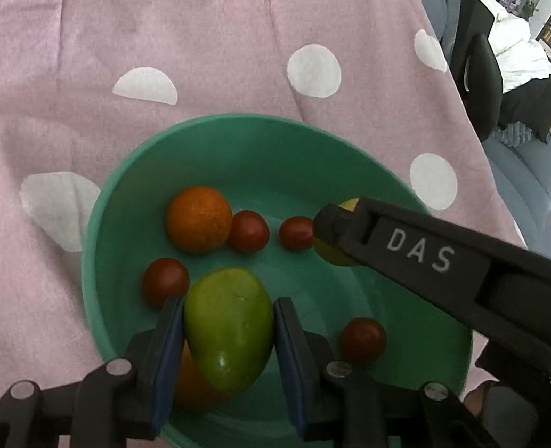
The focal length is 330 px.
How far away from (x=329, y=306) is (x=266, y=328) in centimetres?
12.7

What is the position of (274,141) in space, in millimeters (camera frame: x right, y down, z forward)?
(0, -55, 214)

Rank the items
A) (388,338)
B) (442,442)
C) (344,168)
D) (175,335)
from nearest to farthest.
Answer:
(442,442) < (175,335) < (388,338) < (344,168)

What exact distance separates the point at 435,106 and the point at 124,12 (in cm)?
37.9

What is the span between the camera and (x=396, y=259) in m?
0.08

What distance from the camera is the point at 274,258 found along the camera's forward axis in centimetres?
23.4

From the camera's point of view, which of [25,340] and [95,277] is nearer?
[95,277]

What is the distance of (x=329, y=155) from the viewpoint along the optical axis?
0.734ft

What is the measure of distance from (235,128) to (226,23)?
8.86 inches

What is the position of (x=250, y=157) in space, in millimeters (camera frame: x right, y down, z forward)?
(-16, -44, 215)

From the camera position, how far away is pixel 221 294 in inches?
4.27

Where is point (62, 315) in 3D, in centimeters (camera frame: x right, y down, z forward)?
(-9.9, 4.4, 12.6)

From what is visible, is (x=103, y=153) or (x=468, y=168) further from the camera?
(x=468, y=168)

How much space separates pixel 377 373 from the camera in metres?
0.19

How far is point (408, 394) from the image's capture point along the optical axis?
0.247 feet

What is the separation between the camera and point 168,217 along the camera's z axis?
18.9 cm

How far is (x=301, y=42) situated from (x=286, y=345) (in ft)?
1.18

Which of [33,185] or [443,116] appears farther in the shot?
[443,116]

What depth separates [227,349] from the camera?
0.10 metres

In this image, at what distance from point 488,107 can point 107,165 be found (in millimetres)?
925

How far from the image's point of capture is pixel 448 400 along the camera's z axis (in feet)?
0.22

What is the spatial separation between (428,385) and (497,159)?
0.96 m

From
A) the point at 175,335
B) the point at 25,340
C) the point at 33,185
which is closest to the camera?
the point at 175,335
